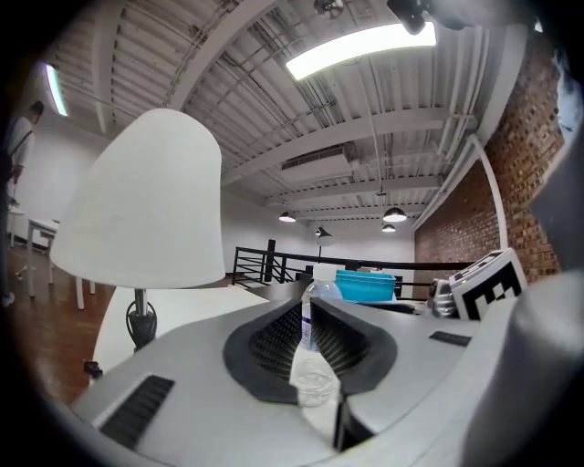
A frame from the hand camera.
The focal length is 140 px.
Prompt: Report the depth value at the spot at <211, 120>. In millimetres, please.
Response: 1596

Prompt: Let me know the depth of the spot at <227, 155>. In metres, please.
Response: 2.514

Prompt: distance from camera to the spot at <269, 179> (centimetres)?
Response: 344.2

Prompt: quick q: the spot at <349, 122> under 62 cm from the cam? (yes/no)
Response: No

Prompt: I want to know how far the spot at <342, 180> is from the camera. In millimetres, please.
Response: 3140

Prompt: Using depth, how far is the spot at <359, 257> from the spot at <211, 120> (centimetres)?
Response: 527.4

